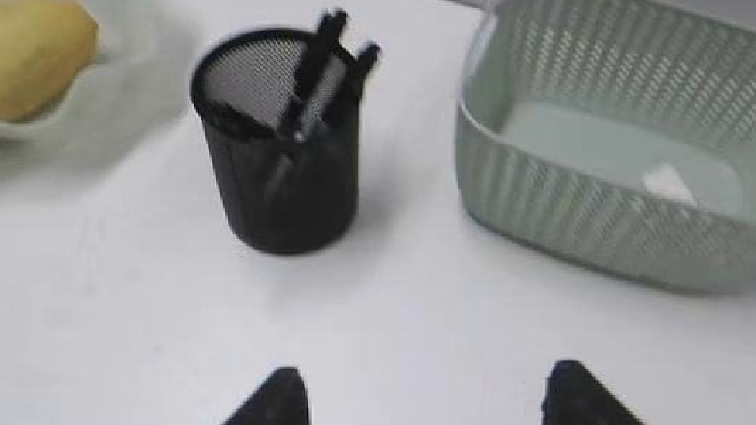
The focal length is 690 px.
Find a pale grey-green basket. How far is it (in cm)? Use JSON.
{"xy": [647, 233], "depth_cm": 34.1}
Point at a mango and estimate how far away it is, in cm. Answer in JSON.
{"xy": [33, 51], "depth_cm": 38.5}
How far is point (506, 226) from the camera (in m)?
0.382
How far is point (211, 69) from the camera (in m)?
0.327
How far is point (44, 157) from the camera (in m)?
0.396
